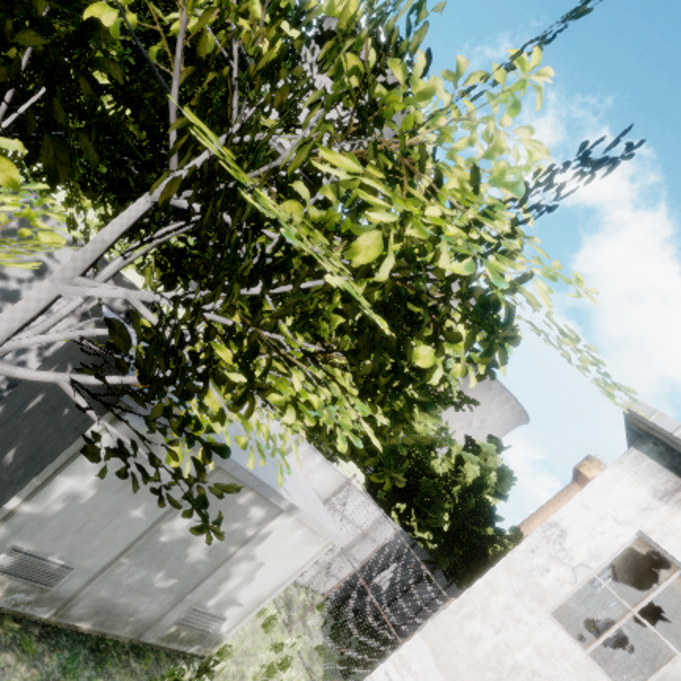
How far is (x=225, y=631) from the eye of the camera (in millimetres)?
8782

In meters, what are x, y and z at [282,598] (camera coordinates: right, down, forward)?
(-1.77, 7.61, 14.40)

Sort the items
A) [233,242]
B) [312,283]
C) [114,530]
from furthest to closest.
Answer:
[114,530], [312,283], [233,242]

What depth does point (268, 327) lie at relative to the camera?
2962mm

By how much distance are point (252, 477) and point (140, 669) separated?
3.70 metres

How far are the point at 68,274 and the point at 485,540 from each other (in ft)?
61.1

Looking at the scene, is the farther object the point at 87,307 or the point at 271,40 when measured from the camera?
the point at 87,307

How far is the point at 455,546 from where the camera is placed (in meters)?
20.1

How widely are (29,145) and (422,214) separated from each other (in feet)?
29.4

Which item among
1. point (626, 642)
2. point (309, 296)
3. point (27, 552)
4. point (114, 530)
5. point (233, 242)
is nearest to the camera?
point (233, 242)

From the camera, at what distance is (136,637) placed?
756 centimetres

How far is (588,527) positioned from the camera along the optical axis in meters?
11.5

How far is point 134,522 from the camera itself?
20.9 ft

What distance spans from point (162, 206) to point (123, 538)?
5.13 m

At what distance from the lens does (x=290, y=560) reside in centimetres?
869

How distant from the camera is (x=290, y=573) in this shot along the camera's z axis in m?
8.89

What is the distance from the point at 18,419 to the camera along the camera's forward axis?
6172 millimetres

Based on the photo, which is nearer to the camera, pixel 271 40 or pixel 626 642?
pixel 271 40

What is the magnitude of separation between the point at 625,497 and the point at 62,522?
11303mm

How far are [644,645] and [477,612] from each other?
926 inches

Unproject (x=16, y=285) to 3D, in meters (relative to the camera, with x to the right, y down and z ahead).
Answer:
(-5.24, -0.89, 7.64)

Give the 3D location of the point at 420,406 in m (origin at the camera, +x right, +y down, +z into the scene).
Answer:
(0.55, 0.48, 3.63)

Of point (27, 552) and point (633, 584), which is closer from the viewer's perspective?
point (27, 552)
